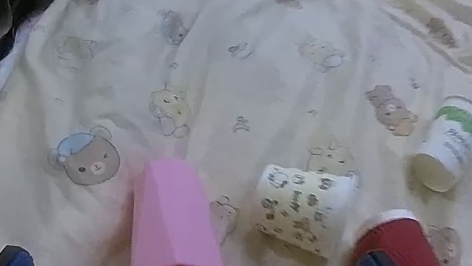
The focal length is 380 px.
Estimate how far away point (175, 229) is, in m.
0.24
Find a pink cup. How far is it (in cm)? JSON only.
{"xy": [173, 243], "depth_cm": 22.8}
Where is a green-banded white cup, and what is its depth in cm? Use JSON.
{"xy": [451, 142], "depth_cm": 29.8}
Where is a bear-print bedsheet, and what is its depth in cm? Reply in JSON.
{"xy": [253, 42], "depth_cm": 43.5}
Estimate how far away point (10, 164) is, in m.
0.28
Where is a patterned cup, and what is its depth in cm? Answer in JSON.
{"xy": [298, 210], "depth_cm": 25.9}
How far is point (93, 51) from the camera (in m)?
0.37
